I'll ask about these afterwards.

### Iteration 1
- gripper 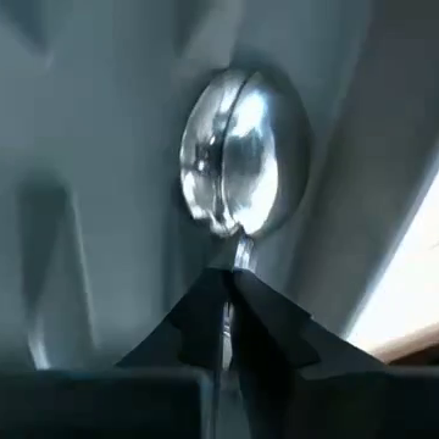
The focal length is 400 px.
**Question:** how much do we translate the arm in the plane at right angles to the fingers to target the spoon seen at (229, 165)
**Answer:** 0.003 metres right and 0.025 metres up in the end effector's frame.


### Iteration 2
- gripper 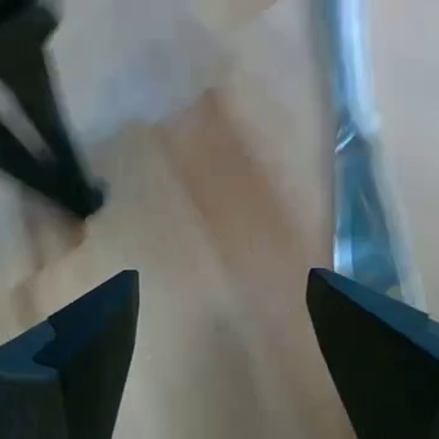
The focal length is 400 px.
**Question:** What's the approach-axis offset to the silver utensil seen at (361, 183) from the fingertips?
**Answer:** The silver utensil seen at (361, 183): 0.035 metres.


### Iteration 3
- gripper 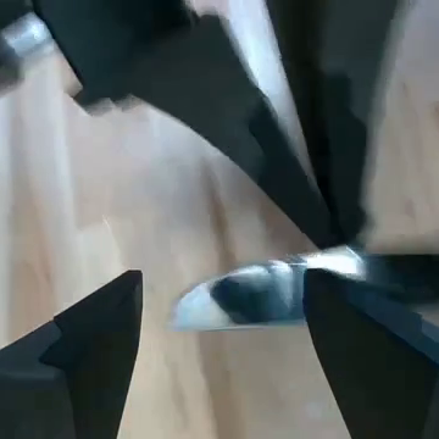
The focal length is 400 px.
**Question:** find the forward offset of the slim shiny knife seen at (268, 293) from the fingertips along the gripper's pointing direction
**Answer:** Looks like 0.008 metres.

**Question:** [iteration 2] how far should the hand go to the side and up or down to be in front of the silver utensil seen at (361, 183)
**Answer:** 0.048 metres right and 0.020 metres up should do it.

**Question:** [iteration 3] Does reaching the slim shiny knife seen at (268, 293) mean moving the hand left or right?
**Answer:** right

